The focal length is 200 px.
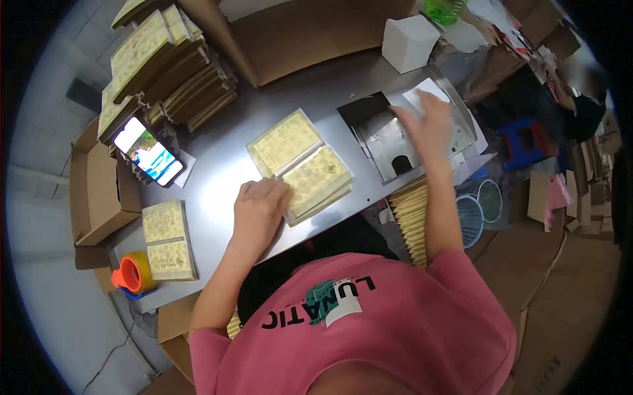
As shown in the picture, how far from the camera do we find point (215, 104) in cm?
33.3

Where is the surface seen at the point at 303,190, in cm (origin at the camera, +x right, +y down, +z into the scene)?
(-2.4, -1.5, 34.8)

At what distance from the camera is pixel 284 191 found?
0.311m

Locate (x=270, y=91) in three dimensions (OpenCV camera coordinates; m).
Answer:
(-0.102, -0.233, 0.389)

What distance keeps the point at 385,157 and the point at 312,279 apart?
381mm

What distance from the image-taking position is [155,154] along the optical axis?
288 millimetres

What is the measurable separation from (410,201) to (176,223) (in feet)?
1.701

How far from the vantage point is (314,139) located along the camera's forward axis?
0.344m

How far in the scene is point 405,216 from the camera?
45.9cm

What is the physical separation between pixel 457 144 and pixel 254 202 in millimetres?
426

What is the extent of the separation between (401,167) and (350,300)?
0.407 metres

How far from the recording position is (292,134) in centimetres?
34.2

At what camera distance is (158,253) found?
321 mm

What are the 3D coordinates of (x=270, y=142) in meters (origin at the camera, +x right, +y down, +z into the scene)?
(-0.082, -0.098, 0.340)

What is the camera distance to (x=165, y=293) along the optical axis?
0.326 metres

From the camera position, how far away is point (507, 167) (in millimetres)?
1048
